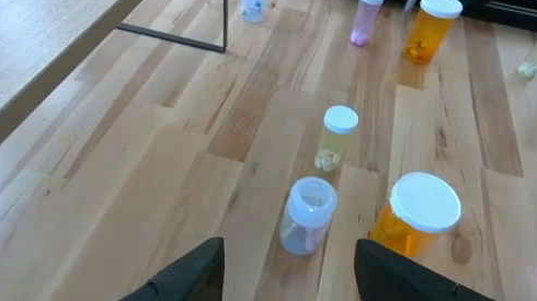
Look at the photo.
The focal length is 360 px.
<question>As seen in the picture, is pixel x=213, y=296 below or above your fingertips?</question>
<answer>Pixel x=213, y=296 appears below the fingertips in the picture.</answer>
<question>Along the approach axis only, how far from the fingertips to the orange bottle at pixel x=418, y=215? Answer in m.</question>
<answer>Around 0.114m to go.</answer>
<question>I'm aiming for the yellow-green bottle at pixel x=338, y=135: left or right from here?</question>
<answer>That's right.</answer>
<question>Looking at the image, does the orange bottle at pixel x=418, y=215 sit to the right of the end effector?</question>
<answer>yes</answer>
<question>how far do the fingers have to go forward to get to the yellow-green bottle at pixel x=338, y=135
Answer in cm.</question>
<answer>Still 18.9cm.</answer>
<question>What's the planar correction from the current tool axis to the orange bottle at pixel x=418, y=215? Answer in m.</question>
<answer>You'd move 0.089m right and 0.035m down.</answer>
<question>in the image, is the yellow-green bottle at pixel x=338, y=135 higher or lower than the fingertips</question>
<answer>In the image, the yellow-green bottle at pixel x=338, y=135 appears higher than the fingertips.</answer>
